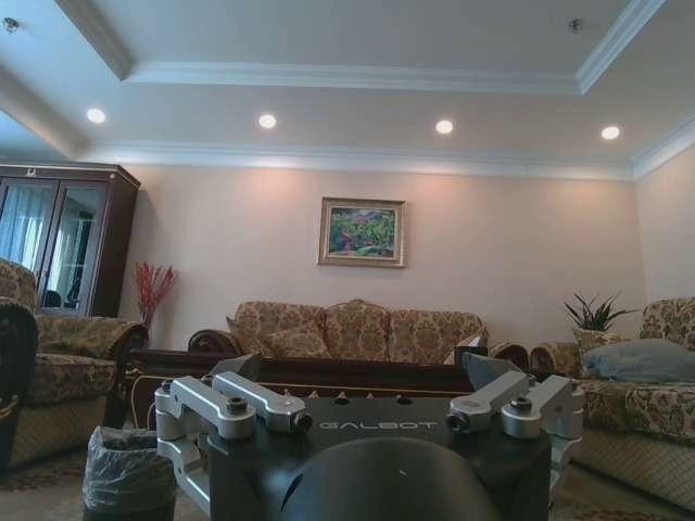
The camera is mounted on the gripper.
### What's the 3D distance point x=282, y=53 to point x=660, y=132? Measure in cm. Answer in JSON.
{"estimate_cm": 327.2}

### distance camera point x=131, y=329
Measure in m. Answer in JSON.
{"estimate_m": 2.384}

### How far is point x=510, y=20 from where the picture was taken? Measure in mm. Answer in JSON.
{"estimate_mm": 2683}

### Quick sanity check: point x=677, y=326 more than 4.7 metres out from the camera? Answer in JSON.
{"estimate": false}

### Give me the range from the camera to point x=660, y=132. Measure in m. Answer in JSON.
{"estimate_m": 3.656}

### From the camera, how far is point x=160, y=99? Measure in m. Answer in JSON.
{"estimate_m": 3.491}

